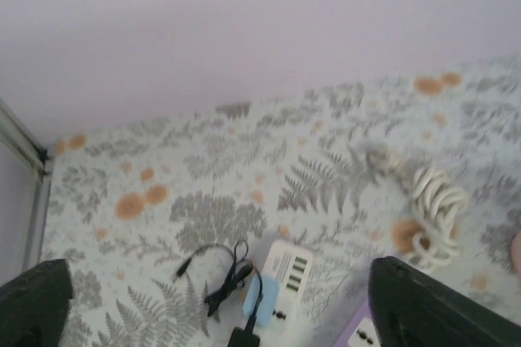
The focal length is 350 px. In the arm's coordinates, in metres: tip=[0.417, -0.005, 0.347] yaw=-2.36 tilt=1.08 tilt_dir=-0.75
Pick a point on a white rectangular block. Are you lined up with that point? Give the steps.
White rectangular block: at (284, 269)
Spot straight below the gripper: below the picture
Gap right in the picture ≈ 0.046 m
Gap up in the picture ≈ 0.099 m
Picture right, in the arm's axes = (cos(yaw), sin(yaw)) = (cos(-2.36), sin(-2.36)) = (-0.710, -0.704)
Picture up, in the arm's axes = (-sin(yaw), cos(yaw)) = (0.704, -0.710)
Move = gap right × picture right + gap up × picture up = 0.046 × (-0.710, -0.704) + 0.099 × (0.704, -0.710) = (0.037, -0.103) m
New position = tip + move = (0.417, -0.005) + (0.037, -0.103) = (0.454, -0.108) m
Length of the move = √(0.037² + (-0.103)²) = 0.109 m
Lined up (within 0.02 m)? 0.109 ≥ 0.02, so no
